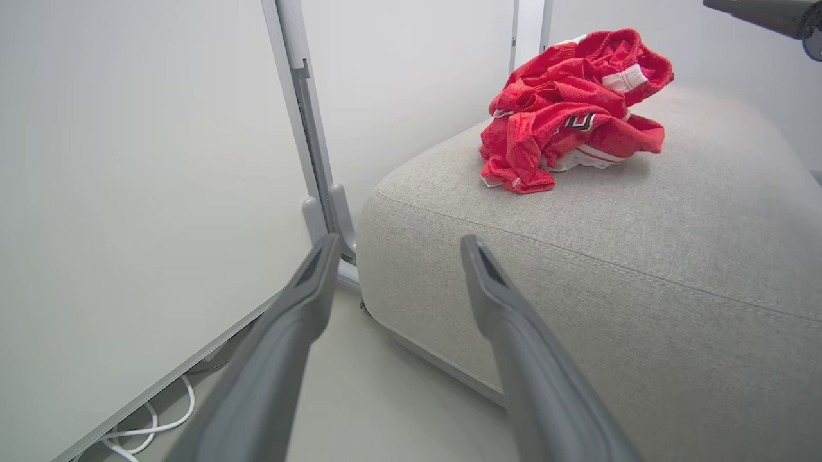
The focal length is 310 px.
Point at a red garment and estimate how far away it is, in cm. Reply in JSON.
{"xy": [563, 126], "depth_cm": 34.0}
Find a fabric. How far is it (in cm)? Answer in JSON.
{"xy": [660, 258], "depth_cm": 26.4}
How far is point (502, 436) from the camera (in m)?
0.46
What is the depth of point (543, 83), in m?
0.36
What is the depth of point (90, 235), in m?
0.39
